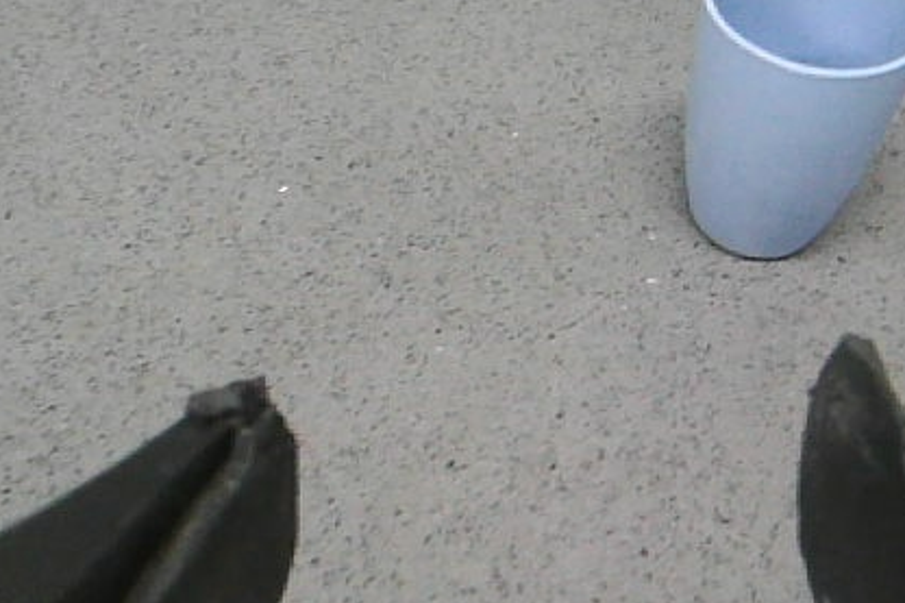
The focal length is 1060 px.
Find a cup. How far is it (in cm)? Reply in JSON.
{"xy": [816, 27], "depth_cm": 40.5}
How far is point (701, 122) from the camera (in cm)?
38.4
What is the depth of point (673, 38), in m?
0.515
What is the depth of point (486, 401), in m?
0.366
